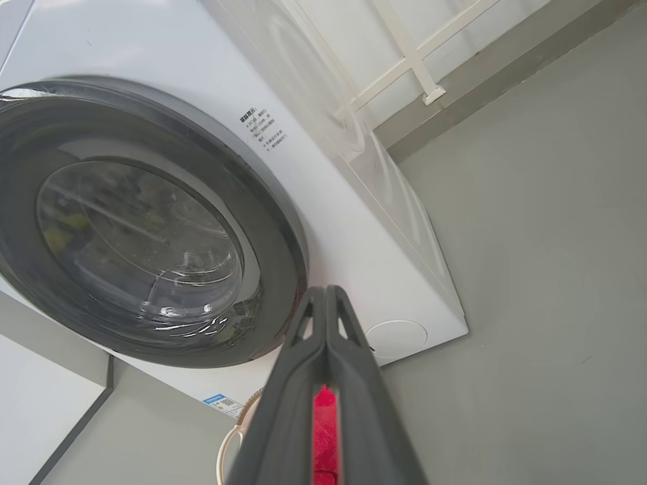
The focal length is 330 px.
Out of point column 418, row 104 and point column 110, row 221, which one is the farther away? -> Point column 418, row 104, I'd say.
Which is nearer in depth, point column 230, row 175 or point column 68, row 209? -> Point column 230, row 175, by the look of it.
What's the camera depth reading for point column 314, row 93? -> Maybe 16.9 inches.
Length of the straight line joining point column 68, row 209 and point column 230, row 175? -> About 11.0 inches apart.
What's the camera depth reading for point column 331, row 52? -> Its depth is about 38.7 inches.
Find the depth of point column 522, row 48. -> Around 35.3 inches.
